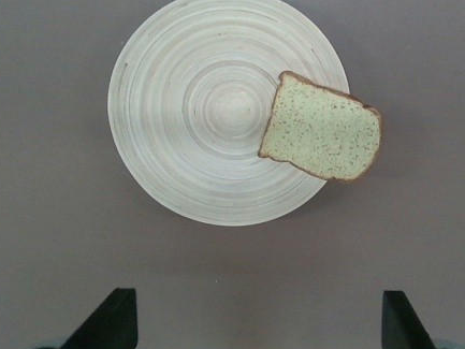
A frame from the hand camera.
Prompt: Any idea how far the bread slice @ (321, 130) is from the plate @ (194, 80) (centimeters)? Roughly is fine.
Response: About 17 cm, straight-line.

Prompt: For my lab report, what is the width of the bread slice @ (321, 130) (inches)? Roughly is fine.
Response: I'd estimate 5 in.

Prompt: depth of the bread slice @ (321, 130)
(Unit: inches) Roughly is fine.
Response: It's about 20 in away.

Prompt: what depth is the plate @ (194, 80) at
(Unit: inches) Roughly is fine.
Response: The plate @ (194, 80) sits about 21 in away.

